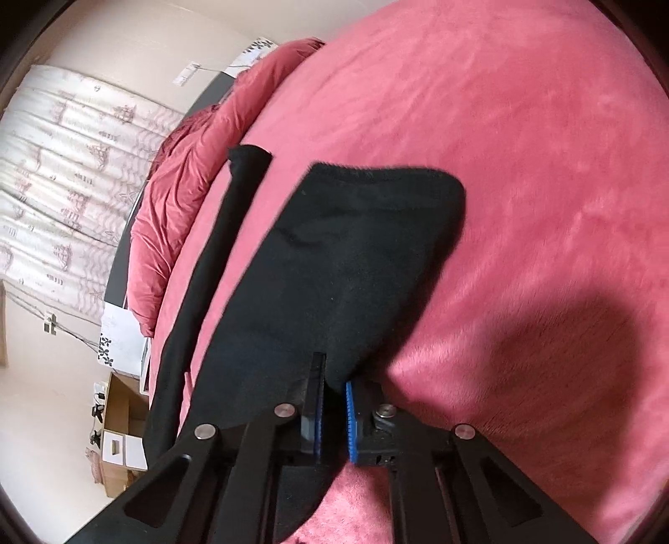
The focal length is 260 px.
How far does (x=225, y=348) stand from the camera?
208 millimetres

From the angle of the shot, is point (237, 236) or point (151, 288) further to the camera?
point (151, 288)

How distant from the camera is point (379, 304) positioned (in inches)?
4.67

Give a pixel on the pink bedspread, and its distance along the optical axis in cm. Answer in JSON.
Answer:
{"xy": [522, 146], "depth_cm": 9.0}

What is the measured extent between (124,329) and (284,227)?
6.691 ft

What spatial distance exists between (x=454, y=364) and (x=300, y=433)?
0.066 meters

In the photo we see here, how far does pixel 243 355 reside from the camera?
18.9 centimetres

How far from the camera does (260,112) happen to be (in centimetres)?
88.3

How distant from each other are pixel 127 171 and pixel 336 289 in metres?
2.014

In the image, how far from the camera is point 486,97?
111mm

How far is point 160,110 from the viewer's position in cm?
119.0

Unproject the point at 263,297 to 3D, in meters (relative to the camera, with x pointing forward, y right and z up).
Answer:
(0.191, -0.052, -0.003)

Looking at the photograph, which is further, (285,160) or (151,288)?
(151,288)

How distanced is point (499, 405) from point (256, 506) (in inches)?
3.40

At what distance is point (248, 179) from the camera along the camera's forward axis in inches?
13.20

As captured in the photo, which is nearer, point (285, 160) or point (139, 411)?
point (285, 160)

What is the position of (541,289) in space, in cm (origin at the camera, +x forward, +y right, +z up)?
(7.5, 8.1, 0.2)

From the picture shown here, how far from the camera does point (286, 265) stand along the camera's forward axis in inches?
7.25
